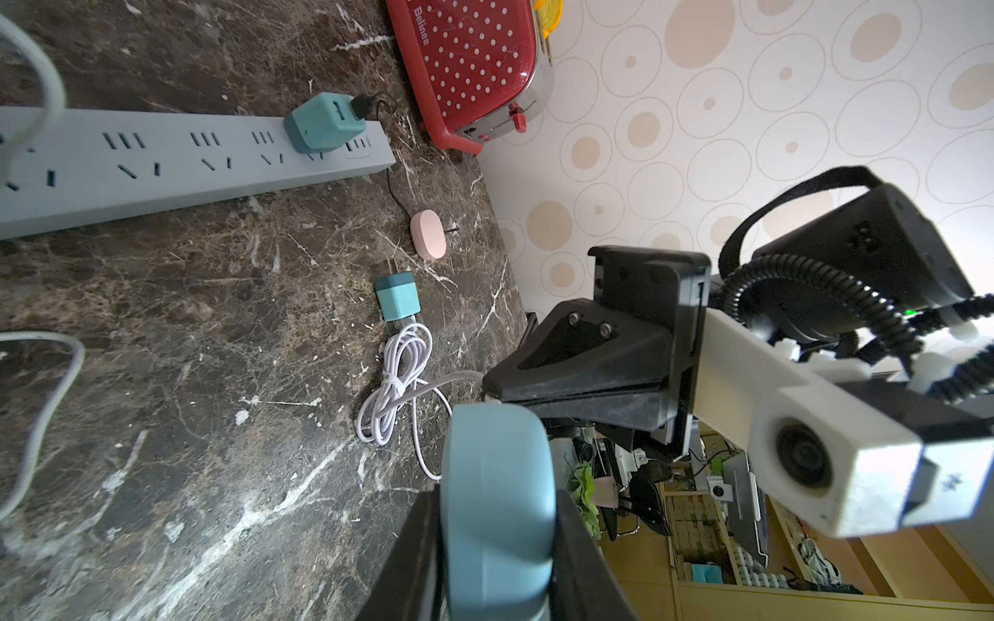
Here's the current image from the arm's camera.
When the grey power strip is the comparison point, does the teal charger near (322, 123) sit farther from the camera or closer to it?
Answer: farther
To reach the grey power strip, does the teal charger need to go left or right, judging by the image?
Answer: left
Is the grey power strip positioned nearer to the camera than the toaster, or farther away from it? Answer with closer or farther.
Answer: closer
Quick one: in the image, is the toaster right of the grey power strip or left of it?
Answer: right
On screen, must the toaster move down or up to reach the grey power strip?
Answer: down
